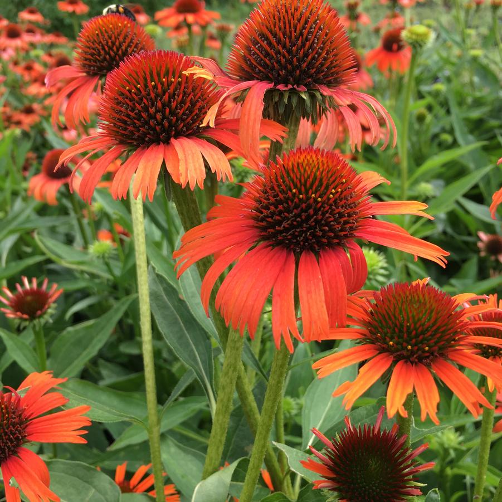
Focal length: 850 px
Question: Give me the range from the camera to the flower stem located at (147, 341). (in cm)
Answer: About 33.5 cm.

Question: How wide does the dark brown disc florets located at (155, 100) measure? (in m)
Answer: I'd say 0.041 m.

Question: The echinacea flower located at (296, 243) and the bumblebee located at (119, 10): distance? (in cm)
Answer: 19.4 cm

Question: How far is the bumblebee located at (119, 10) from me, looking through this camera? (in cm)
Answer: I'd estimate 41.2 cm.

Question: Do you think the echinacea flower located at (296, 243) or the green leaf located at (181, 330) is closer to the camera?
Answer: The echinacea flower sits closer.

